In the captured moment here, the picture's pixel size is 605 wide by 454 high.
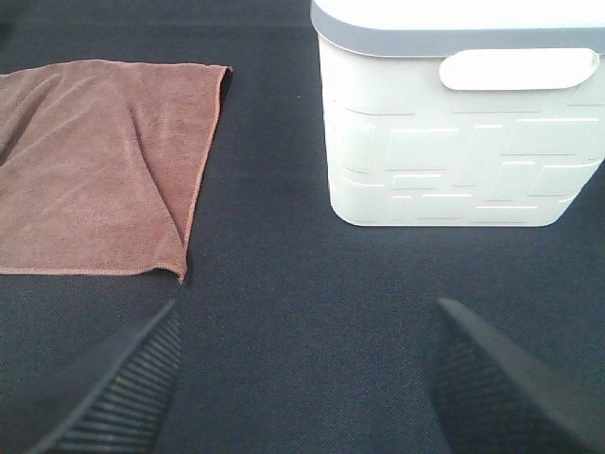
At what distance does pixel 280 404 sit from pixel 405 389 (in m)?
0.090

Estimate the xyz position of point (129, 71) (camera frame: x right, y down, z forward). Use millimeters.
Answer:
(-206, -166, 567)

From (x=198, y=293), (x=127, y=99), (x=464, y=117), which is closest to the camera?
(x=464, y=117)

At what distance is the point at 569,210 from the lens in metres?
0.414

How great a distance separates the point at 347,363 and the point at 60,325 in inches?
9.02

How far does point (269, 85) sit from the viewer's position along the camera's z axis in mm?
537

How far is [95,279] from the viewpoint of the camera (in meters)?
0.407

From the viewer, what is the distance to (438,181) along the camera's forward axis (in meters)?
0.345

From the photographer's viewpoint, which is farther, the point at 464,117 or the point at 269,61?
the point at 269,61

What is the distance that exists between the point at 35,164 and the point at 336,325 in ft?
1.131

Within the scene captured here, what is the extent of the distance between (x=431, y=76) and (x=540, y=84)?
0.059 metres

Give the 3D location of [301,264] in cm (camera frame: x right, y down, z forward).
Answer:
(-0.1, 4.6, 40.8)

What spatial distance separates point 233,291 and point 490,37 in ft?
0.880

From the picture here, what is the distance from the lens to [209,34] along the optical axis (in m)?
0.603

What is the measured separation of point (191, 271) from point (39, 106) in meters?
0.290

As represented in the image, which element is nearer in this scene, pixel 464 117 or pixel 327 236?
pixel 464 117

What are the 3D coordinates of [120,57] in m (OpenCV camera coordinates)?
(-0.223, -0.188, 0.585)

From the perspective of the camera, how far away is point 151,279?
405 millimetres

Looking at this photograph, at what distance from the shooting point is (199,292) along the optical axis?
0.397 metres

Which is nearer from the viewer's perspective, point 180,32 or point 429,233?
point 429,233

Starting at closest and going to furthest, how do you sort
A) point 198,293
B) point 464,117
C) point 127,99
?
1. point 464,117
2. point 198,293
3. point 127,99

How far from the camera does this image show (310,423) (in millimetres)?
334

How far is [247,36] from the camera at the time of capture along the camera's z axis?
1.967 feet
